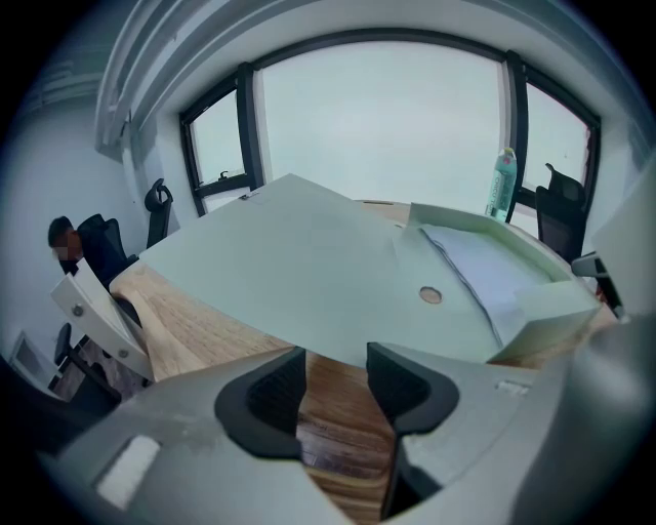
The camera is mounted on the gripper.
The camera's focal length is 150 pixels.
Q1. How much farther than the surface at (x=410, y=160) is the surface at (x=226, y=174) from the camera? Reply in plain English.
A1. About 0.393 meters.

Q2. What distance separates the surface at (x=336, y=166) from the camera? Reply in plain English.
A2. Depth: 0.865 meters.

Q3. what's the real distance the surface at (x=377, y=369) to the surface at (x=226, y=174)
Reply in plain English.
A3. That's roughly 1.650 meters.

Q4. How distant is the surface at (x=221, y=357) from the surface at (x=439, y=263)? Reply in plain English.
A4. Around 0.285 meters.

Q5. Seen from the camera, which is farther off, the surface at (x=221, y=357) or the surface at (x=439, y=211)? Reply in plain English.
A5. The surface at (x=439, y=211) lies farther out.

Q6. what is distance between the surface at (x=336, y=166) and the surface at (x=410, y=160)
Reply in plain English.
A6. About 0.438 meters.

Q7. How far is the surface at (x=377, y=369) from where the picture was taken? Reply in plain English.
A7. I'd say 0.087 meters.

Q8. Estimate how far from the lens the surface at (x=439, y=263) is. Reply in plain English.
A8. The depth is 0.200 meters.

